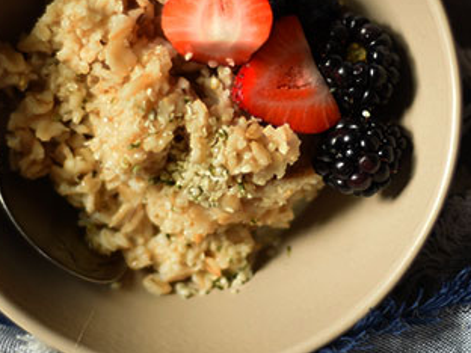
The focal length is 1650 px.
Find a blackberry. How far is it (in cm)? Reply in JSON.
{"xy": [360, 64], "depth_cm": 46.7}
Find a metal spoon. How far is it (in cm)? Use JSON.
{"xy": [6, 184], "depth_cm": 48.2}
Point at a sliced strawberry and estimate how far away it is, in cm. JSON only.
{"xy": [218, 8], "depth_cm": 45.8}
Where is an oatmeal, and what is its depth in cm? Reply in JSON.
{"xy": [145, 121], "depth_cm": 45.5}
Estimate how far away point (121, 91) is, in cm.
46.0
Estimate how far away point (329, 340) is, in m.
0.47
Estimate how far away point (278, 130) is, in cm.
45.7
